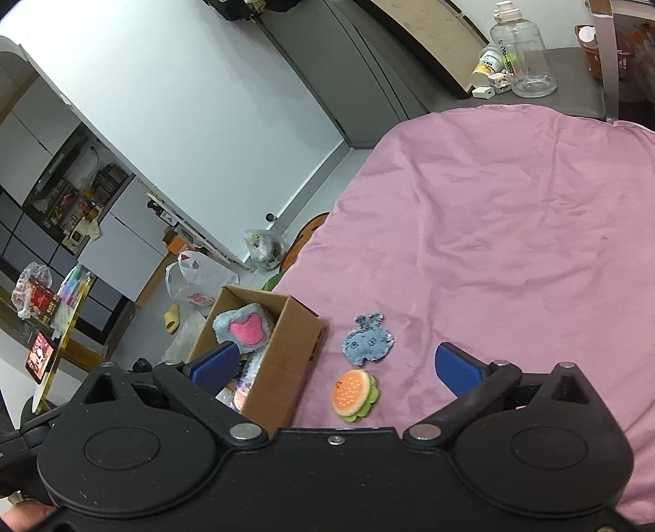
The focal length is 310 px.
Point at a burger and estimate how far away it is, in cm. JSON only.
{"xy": [354, 394], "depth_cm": 31.8}
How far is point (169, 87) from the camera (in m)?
0.99
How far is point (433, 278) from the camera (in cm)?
36.3
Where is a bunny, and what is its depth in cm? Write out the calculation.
Position in the image: (367, 340)
Edge pixels: (341, 351), (387, 329)
Size in pixels = √((387 − 341)² + (351 − 329)²) = 51 px
True size ≈ 6.4 cm
Distance from the camera = focal length × true size ÷ size in pixels = 310 × 6.4 ÷ 51 = 38.9 cm
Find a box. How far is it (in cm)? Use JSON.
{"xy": [283, 360], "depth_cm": 35.4}
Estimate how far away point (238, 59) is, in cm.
113.6
